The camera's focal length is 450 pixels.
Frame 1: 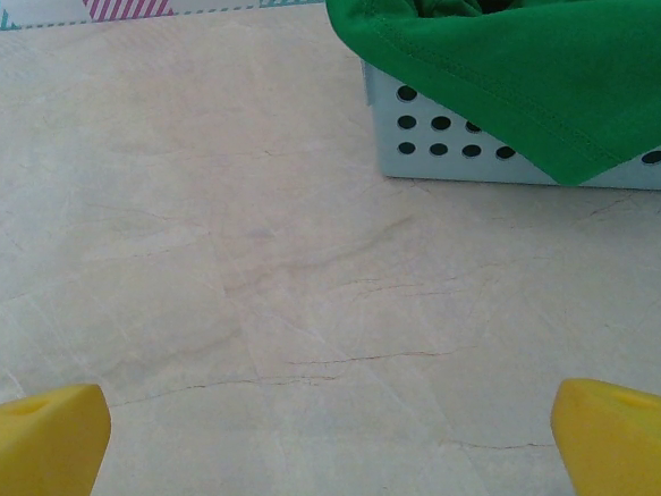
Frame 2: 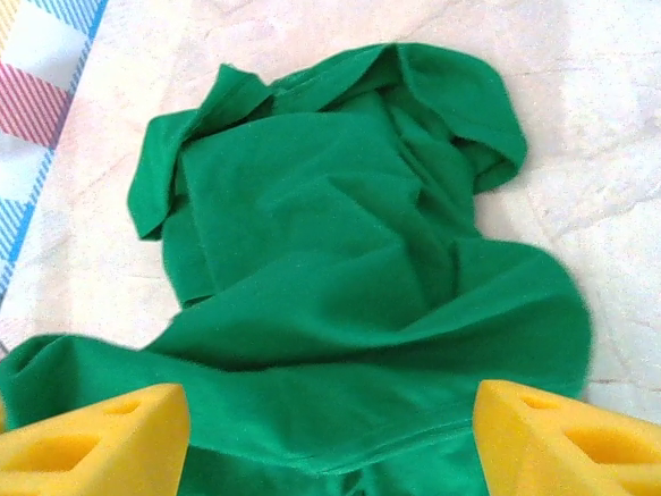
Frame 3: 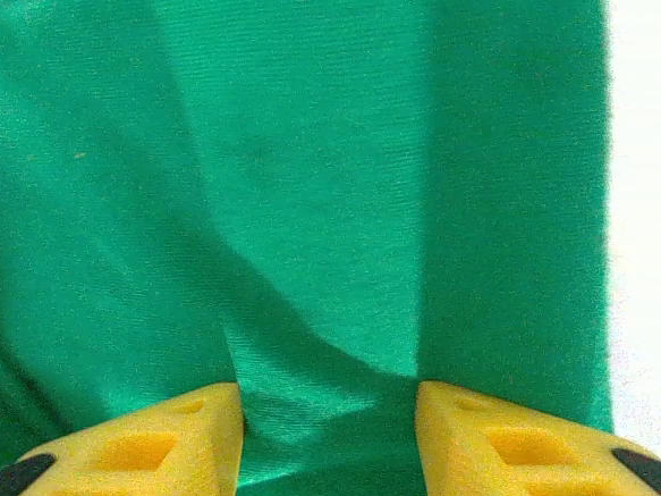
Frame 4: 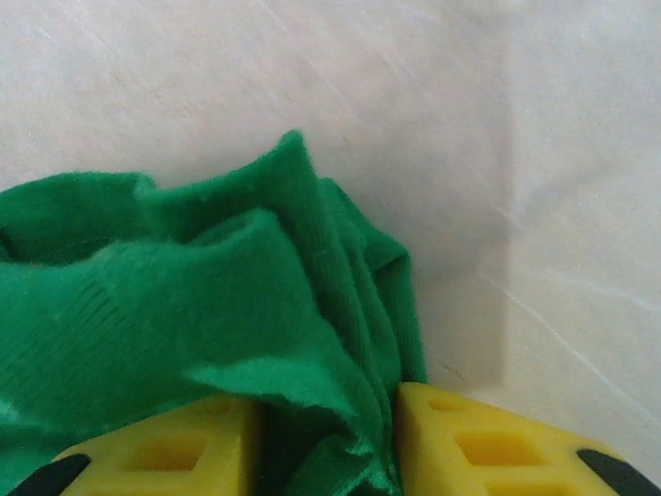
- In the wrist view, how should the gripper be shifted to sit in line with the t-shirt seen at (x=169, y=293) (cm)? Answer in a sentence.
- Translate 2.3 centimeters to the left and 3.8 centimeters up.
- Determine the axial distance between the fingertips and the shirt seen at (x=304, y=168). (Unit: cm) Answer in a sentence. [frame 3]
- It's 1.0 centimeters.
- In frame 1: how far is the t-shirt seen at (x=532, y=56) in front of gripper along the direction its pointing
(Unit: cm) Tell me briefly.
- Around 9.4 centimeters forward.
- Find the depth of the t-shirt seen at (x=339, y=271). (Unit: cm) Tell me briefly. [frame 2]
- About 18.2 centimeters.
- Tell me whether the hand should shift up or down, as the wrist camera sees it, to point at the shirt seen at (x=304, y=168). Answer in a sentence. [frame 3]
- The gripper should go up.
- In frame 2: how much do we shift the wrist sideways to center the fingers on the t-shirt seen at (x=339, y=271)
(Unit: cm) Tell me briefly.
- Roughly 0.5 centimeters to the right.
